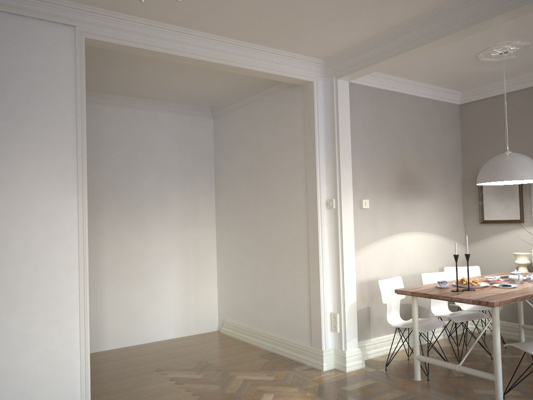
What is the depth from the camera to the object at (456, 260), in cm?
365.2
